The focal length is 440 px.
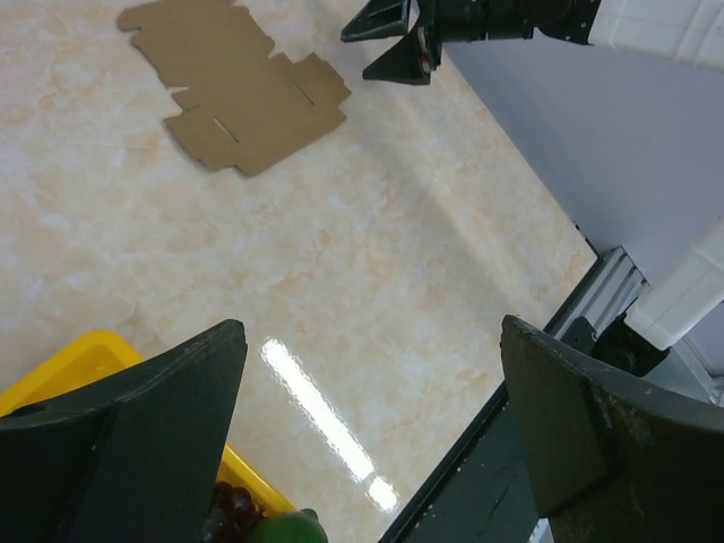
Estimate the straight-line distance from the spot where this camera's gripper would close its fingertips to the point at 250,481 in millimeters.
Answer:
246

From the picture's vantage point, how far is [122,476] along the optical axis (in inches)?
3.06

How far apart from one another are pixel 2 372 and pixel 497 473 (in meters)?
0.485

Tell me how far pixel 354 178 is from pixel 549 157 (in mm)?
431

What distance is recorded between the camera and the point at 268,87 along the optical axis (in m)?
0.549

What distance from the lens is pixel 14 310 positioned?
0.351 meters

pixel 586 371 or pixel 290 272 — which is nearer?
pixel 586 371

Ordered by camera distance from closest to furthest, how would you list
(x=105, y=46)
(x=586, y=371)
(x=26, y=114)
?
(x=586, y=371)
(x=26, y=114)
(x=105, y=46)

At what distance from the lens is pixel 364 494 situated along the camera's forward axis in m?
0.430

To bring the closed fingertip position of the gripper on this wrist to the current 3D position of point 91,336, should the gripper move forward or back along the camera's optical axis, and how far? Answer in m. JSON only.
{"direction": "forward", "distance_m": 0.167}

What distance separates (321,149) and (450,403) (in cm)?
34.6

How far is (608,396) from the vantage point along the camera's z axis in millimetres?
81

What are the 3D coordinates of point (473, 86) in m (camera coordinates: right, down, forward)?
(0.196, -0.345, 0.818)

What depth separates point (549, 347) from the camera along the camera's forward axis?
11.1 cm

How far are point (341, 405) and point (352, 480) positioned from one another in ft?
0.234

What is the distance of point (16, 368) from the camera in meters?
0.339

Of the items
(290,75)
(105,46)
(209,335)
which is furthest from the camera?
(290,75)

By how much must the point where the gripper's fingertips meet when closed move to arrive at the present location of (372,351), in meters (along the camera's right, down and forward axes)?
(0.004, 0.068, 0.341)

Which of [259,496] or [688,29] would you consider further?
[688,29]

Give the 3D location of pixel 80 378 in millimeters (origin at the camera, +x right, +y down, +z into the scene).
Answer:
(-223, 83, 340)

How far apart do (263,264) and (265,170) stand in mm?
116

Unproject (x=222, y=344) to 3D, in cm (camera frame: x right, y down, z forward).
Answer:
(-4.2, 2.1, 12.7)

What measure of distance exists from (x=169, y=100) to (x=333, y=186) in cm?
20.4

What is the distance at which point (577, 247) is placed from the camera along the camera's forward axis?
740mm

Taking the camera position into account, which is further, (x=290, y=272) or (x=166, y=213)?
(x=290, y=272)

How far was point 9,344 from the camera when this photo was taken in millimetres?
342

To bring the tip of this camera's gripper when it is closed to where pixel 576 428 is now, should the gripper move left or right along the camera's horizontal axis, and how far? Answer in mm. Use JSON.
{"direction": "right", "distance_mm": 43}
